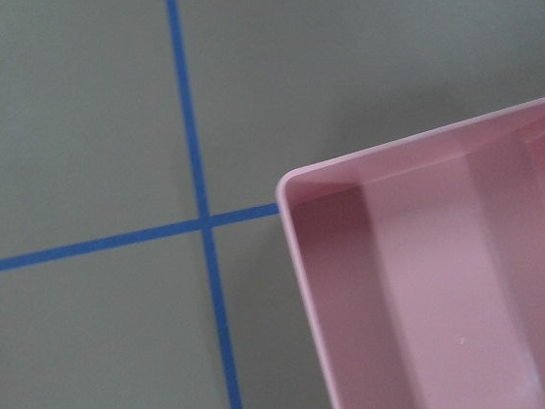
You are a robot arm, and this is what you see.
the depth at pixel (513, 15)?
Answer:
Around 42.2cm.
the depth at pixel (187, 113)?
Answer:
Around 41.1cm.
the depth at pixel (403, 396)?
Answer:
Around 37.7cm.
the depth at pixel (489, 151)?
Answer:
Around 40.3cm.
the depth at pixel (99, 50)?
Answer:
Around 41.8cm.
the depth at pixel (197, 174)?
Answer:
Around 40.4cm.
